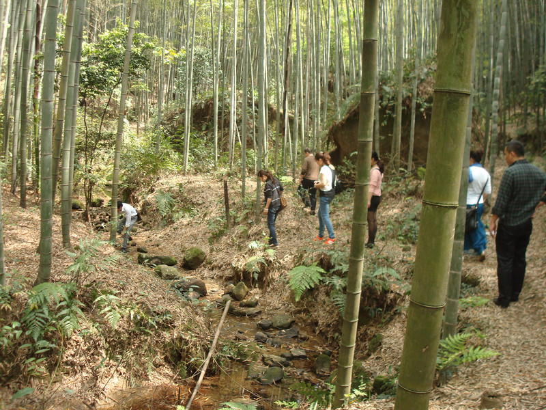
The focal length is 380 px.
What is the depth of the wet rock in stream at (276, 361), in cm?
399.6
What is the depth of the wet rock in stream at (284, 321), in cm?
491.4
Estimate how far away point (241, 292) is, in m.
5.695
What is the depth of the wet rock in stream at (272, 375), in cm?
367.0
